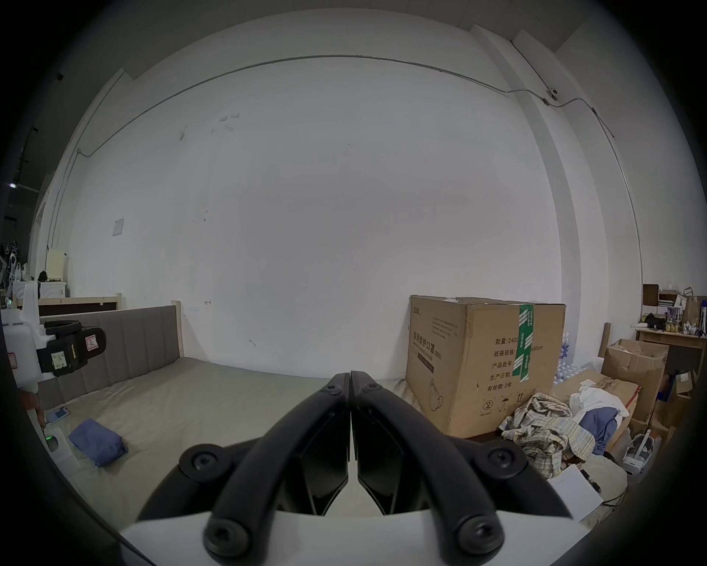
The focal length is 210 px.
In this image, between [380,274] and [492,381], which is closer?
[492,381]

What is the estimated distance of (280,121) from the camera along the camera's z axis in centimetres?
116.2

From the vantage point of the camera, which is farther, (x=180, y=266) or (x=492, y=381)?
(x=180, y=266)

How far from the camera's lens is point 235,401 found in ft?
2.41

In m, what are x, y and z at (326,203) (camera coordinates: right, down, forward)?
(-0.161, -0.467, 1.158)

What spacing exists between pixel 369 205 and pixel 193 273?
1.24 m

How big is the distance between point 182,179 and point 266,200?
34.30 inches

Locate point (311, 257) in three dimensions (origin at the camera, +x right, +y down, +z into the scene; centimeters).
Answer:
(-23.6, -14.8, 115.4)

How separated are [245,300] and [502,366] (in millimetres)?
1300

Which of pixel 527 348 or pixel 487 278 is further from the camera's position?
pixel 487 278

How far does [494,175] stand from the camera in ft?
3.83

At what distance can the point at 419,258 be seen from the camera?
116.3cm

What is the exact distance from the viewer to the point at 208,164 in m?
1.15

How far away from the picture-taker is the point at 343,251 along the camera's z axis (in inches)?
45.56

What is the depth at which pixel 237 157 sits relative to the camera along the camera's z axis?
1.15 meters

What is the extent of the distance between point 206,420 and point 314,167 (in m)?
1.41

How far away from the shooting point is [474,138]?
3.835ft

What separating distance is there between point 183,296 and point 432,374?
5.151 feet

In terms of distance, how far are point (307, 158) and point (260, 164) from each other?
0.32 meters

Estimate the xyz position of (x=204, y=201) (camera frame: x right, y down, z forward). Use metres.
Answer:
(-1.041, -0.571, 1.147)

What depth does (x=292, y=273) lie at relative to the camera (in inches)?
45.33
